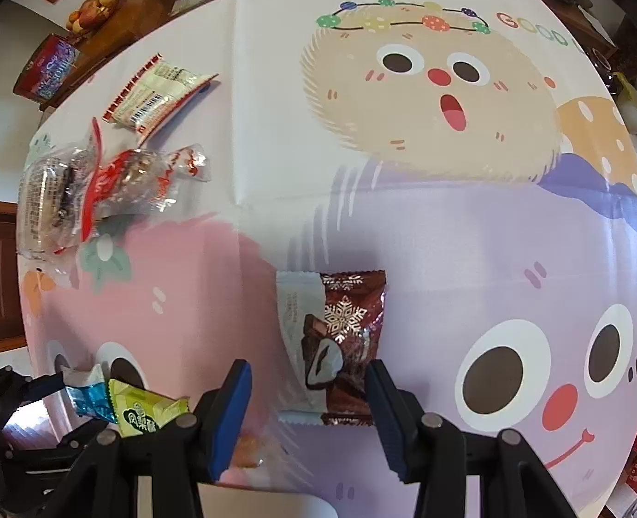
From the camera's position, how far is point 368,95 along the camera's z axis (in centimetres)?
13.9

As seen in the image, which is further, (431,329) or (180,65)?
(180,65)

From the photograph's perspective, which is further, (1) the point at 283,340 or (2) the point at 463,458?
(1) the point at 283,340

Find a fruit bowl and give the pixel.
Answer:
(94,8)

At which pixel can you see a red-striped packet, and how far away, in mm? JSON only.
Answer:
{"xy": [154, 95], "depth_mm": 143}

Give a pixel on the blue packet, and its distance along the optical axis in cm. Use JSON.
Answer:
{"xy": [90, 395], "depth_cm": 15.3}

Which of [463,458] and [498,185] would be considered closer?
[463,458]

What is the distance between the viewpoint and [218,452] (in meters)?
0.062

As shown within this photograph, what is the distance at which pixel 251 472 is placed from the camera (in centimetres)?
13.9

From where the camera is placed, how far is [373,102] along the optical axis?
0.138 meters

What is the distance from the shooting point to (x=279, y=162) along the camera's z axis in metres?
0.144

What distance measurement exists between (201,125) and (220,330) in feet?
0.415

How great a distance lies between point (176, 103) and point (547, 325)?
0.840 feet

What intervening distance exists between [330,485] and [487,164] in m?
0.206

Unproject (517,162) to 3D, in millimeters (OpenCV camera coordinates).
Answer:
(112, -58, 124)

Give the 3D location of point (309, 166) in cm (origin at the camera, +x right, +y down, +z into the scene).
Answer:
(-0.4, -4.8, 14.2)

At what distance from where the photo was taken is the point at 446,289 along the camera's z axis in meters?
0.128

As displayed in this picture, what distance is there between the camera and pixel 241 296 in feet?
0.473

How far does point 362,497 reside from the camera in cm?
12.7

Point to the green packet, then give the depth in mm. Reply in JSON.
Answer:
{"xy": [140, 413], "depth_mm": 137}

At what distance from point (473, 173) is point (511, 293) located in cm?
6.5
